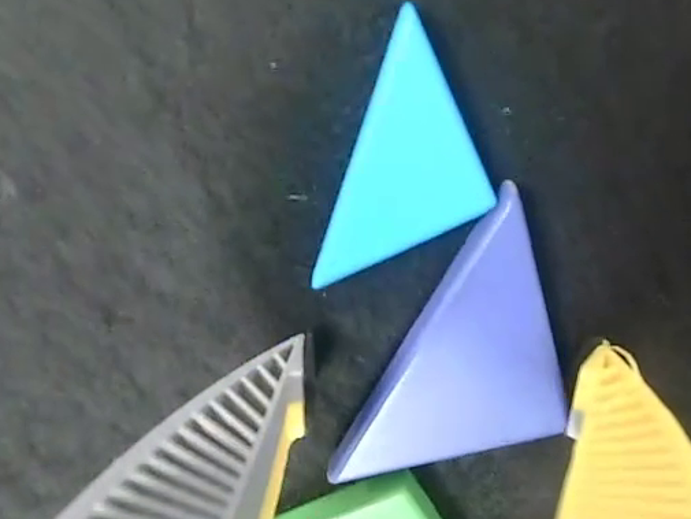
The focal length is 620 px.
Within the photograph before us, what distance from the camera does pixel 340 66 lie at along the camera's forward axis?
10.0 cm

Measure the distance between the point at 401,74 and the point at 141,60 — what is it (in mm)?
43

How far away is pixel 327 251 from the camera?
0.10 m

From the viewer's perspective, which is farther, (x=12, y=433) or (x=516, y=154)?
(x=12, y=433)

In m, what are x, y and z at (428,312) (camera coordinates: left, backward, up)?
(-0.015, -0.110, -0.009)

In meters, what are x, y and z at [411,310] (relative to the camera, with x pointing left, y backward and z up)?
(-0.012, -0.115, -0.009)

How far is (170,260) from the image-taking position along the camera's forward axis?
113 mm

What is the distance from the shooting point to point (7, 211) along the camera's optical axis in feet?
0.36

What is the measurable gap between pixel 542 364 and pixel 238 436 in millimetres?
51

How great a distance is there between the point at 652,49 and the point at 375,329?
0.06 meters

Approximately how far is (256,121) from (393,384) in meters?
0.05

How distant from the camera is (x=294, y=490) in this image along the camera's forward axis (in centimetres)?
13.0

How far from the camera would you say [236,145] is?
4.15 inches

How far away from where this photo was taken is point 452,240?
10.9cm

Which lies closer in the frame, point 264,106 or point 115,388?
point 264,106

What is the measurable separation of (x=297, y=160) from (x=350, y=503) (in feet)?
0.22

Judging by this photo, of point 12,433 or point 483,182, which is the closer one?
point 483,182

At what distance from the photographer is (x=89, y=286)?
0.12 metres

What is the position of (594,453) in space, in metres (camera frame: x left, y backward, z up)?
(-0.036, -0.092, -0.028)

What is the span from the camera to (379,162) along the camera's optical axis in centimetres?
9.7

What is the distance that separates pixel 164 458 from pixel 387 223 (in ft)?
0.16
